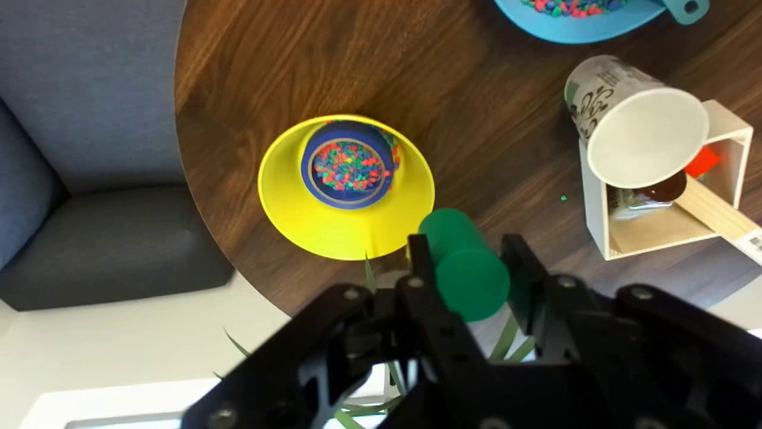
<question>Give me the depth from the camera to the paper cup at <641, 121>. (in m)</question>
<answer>roughly 0.337 m</answer>
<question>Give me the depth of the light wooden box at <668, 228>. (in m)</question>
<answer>roughly 0.491 m</answer>
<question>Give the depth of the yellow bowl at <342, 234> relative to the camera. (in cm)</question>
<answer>roughly 50.0 cm</answer>
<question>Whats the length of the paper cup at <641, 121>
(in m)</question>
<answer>roughly 0.120 m</answer>
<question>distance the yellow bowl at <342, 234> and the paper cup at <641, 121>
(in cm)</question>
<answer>roughly 31.0 cm</answer>
